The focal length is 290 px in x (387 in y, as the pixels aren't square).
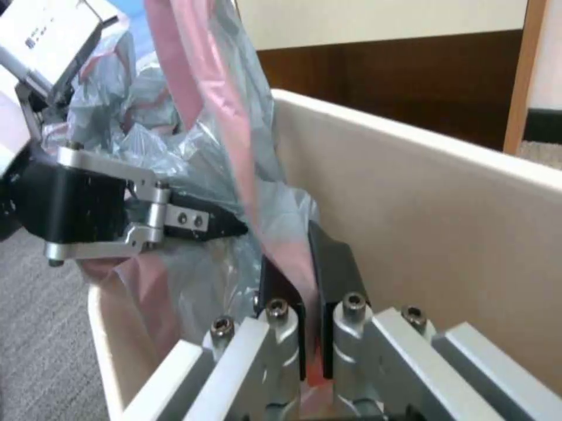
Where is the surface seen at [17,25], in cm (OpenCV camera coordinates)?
(-11.8, -6.3, 12.5)

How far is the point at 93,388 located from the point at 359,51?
0.78 metres

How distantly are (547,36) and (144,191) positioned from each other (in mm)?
685

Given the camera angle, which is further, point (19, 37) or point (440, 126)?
point (440, 126)

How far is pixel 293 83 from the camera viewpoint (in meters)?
0.61

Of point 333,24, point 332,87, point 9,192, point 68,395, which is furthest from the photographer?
point 332,87

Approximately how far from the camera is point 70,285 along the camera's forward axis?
701mm

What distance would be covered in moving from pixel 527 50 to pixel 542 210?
0.27 meters

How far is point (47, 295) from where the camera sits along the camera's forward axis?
27.57 inches

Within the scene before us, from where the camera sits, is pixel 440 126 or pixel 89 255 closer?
pixel 89 255

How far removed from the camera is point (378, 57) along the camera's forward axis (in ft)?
2.27

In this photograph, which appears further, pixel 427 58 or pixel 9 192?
pixel 427 58

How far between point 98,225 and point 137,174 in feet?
0.09

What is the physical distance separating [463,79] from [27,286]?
1.14 m

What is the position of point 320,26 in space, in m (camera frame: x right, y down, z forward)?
(0.053, -0.192, 0.389)

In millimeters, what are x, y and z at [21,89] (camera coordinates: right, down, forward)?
(-119, -42, 128)

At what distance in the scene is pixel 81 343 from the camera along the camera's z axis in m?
0.57

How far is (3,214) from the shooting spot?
0.418 feet

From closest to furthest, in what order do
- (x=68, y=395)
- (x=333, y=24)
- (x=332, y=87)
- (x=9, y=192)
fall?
(x=9, y=192)
(x=333, y=24)
(x=68, y=395)
(x=332, y=87)

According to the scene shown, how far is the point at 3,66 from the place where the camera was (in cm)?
12.6

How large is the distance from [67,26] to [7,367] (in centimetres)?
71.8

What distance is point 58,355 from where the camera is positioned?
567 mm

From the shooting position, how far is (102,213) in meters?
0.14
